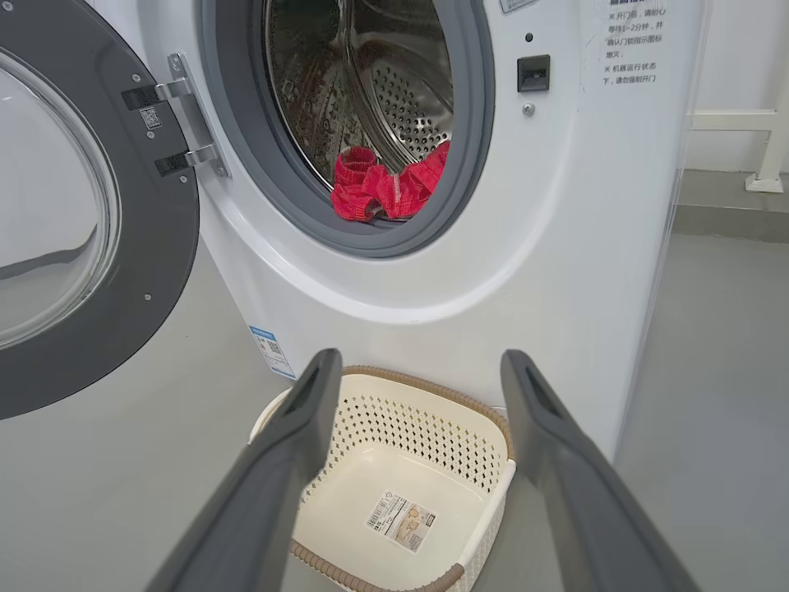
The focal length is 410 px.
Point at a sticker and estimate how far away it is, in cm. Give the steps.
Position in the image: (399, 520)
Opposite edges: (375, 506), (427, 535)
Apparent span = √((427 − 375)² + (535 − 506)²) = 60 px
Physical span ≈ 7.5 cm
Distance = focal length × physical span ÷ apparent span = 410 × 7.5 ÷ 60 = 51.2 cm
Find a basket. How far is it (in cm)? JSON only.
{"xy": [421, 453], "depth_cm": 57.2}
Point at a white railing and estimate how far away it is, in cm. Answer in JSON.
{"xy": [782, 120], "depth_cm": 82.6}
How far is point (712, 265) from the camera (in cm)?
82.0
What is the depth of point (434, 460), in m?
0.555
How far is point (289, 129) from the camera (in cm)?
53.0
